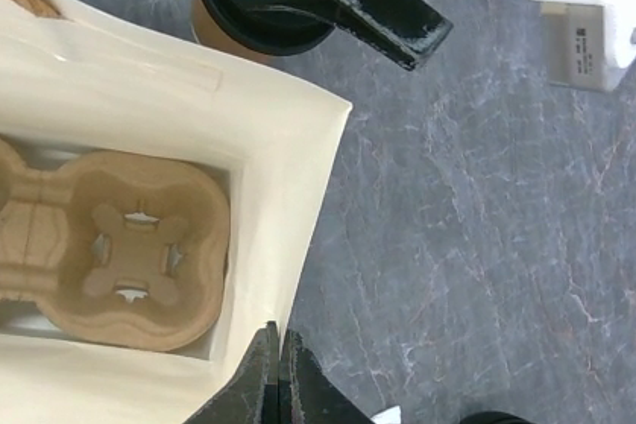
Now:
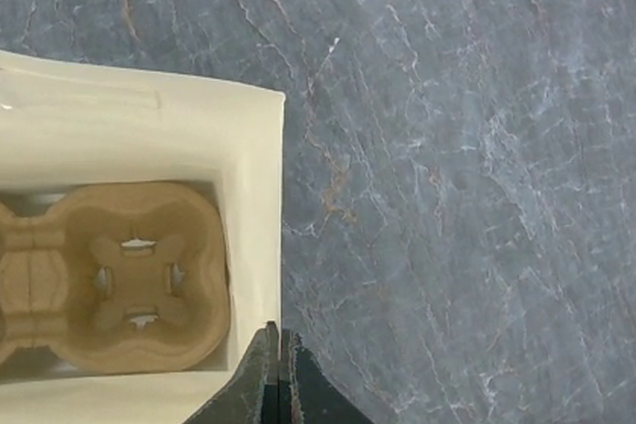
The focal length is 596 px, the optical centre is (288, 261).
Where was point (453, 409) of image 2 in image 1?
[373, 375]
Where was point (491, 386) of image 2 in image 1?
[410, 357]
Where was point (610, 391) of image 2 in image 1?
[517, 370]
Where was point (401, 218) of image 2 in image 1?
[342, 187]
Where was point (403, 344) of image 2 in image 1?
[332, 308]
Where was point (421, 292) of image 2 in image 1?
[353, 261]
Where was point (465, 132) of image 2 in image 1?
[409, 113]
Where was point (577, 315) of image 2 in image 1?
[495, 297]
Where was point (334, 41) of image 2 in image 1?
hidden
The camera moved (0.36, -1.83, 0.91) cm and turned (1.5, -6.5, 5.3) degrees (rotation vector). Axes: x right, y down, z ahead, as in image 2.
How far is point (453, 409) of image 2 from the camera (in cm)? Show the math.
In image 1: (373, 375)
Lens distortion: small
With the camera's turn undone = (373, 375) rotated by (-1.5, 6.5, -5.3) degrees = (455, 382)
Disparity in y = 382 - 409 = -27 px
Pixels from centre = 382 - 261 = 121 px
Depth = (focal length * move down - pixels from centre * move ahead) / disparity = (596 * (-1.83) - 121 * 0.91) / (-27) = (-1090.68 - 110.11) / (-27) = -1200.79 / (-27) = 44.5 cm
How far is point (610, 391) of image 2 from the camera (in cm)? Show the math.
In image 1: (517, 370)
Lens distortion: small
With the camera's turn undone = (517, 370) rotated by (-1.5, 6.5, -5.3) degrees = (610, 366)
Disparity in y = 366 - 391 = -25 px
Pixels from centre = 366 - 261 = 105 px
Depth = (focal length * move down - pixels from centre * move ahead) / disparity = (596 * (-1.83) - 105 * 0.91) / (-25) = (-1090.68 - 95.55) / (-25) = -1186.23 / (-25) = 47.4 cm
